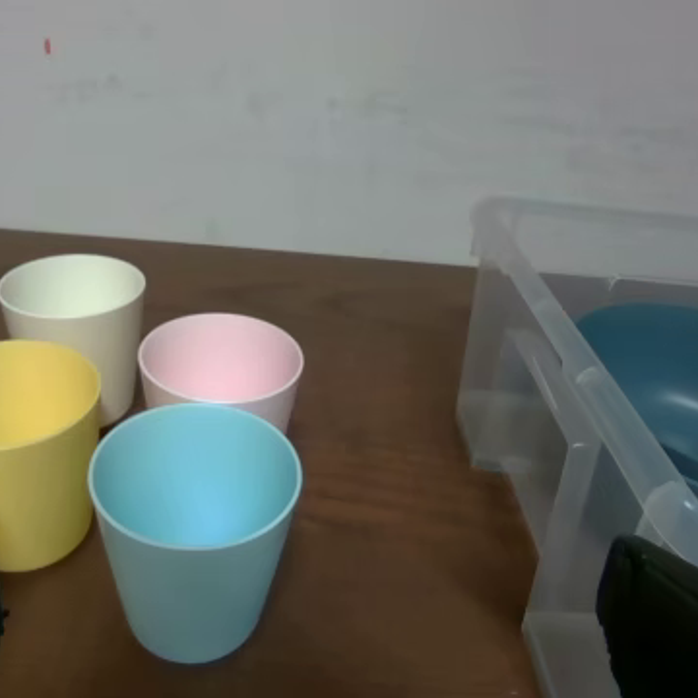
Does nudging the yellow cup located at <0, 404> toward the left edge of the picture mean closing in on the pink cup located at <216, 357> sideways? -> No
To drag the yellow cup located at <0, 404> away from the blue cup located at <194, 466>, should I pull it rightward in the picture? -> No
